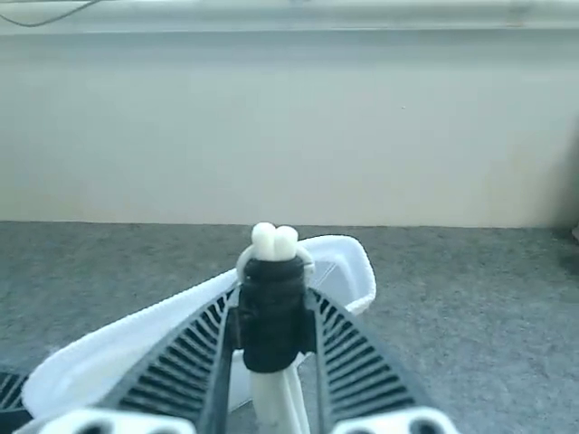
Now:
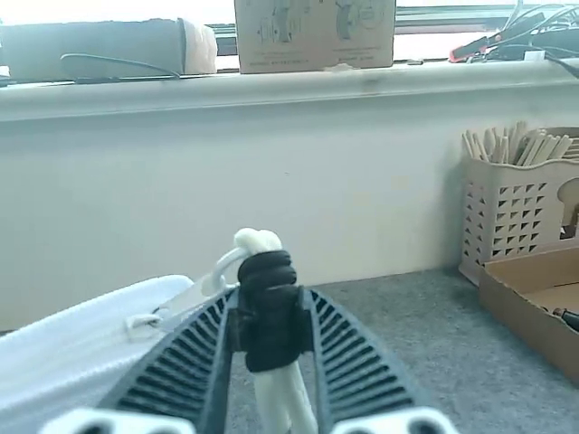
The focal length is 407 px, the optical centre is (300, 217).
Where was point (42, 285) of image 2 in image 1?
[163, 187]
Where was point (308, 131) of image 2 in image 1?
[434, 63]
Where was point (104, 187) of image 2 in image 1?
[224, 104]
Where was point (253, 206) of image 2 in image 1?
[361, 138]
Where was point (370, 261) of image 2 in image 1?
[473, 211]
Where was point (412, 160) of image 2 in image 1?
[547, 106]
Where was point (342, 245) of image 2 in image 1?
[446, 190]
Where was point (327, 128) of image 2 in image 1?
[456, 61]
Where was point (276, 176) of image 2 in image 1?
[389, 109]
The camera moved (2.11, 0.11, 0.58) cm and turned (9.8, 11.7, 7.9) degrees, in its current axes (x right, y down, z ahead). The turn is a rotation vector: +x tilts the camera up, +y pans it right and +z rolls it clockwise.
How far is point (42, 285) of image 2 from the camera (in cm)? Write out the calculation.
Match in image 1: (163, 187)
Lens distortion: small
With the camera's turn undone = (163, 187) rotated by (-9.8, -11.7, -7.9) degrees = (63, 285)
Disparity in x = 63 − 42 = 21 px
Pixels from centre = 63 − 300 = -237 px
Depth = (focal length × move right − pixels from centre × move ahead) / disparity = (407 × 2.11 − (-237) × 0.58) / 21 = (858.77 − (-137.46)) / 21 = 996.23 / 21 = 47.4 cm
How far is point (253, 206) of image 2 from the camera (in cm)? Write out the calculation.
Match in image 1: (361, 138)
Lens distortion: small
With the camera's turn undone = (361, 138) rotated by (-9.8, -11.7, -7.9) degrees = (271, 207)
Disparity in x = 271 − 253 = 18 px
Pixels from centre = 271 − 300 = -29 px
Depth = (focal length × move right − pixels from centre × move ahead) / disparity = (407 × 2.11 − (-29) × 0.58) / 18 = (858.77 − (-16.82)) / 18 = 875.59 / 18 = 48.6 cm
